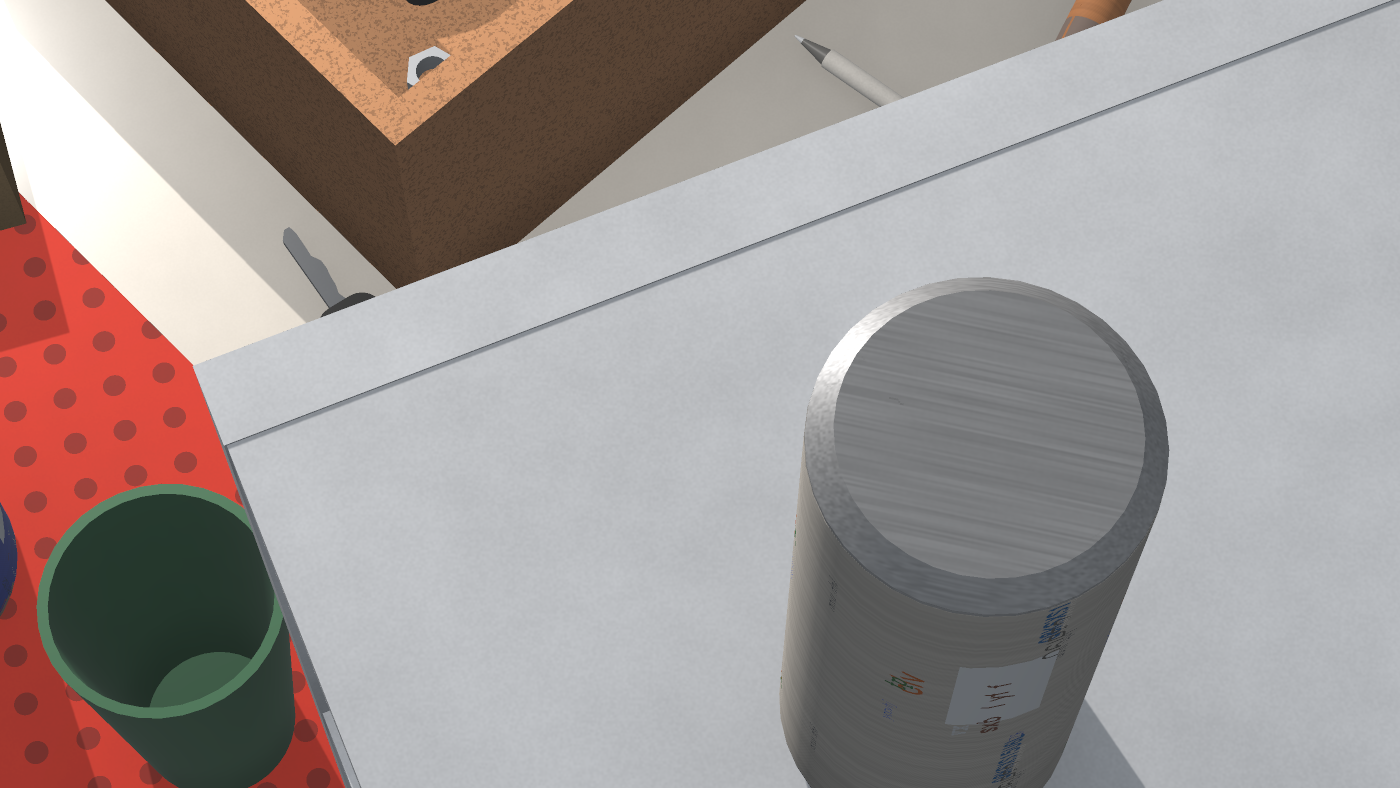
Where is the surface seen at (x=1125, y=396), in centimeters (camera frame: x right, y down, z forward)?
(6.2, 0.0, 45.1)

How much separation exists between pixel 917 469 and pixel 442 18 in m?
0.618

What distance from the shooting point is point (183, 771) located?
2.958ft

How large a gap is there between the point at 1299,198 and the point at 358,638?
0.203 metres

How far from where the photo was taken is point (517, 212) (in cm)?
99.1

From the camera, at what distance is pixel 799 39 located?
1.035m

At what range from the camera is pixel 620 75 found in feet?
3.193

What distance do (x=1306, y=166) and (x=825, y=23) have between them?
0.440 metres

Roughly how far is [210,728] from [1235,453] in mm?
361

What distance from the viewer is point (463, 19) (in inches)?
40.87

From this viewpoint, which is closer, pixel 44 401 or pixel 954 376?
pixel 954 376

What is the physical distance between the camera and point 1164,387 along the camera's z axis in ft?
1.961

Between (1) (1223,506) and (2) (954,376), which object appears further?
(1) (1223,506)

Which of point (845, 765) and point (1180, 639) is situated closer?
point (845, 765)

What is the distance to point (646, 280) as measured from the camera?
0.605 metres

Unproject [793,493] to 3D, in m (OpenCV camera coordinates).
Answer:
(0.018, 0.019, 0.589)

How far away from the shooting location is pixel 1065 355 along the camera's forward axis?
17.86 inches
